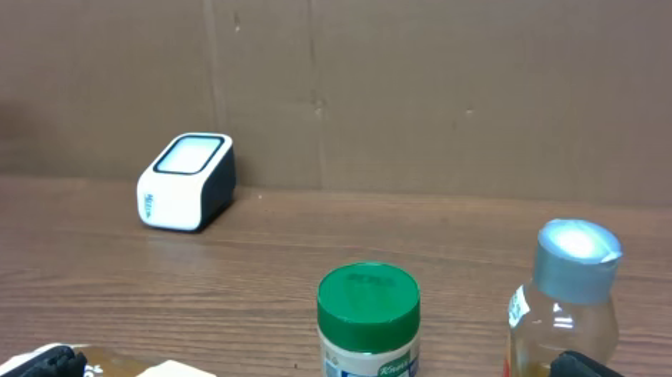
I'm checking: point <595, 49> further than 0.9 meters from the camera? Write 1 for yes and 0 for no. 0
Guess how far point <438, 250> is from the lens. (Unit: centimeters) 49.5
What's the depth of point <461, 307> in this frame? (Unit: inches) 16.0
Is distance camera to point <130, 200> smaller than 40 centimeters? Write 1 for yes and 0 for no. 0
